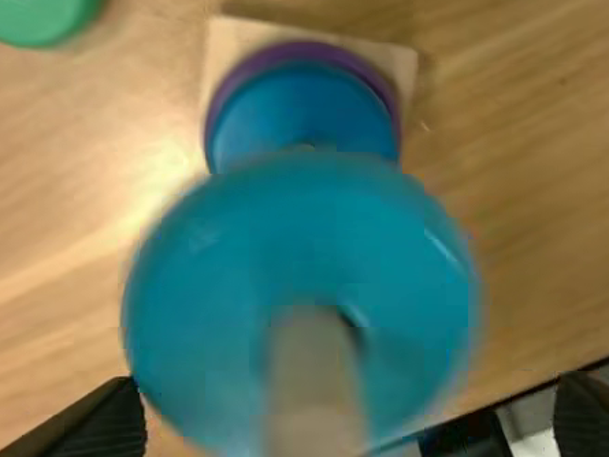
How far is pixel [236, 82] away from pixel [557, 51]?
Options: 8.3 cm | 14.3 cm
14.3 cm
How big is the depth gap between pixel [535, 95] and pixel [236, 82]?
Options: 4.6 cm | 6.9 cm
4.6 cm
Estimate how far from the lens pixel [106, 303] is.
Options: 27.5 cm | 13.2 cm
27.5 cm
Between pixel [111, 21] and pixel [501, 367], what's closest to the camera?
Options: pixel [111, 21] | pixel [501, 367]
pixel [111, 21]
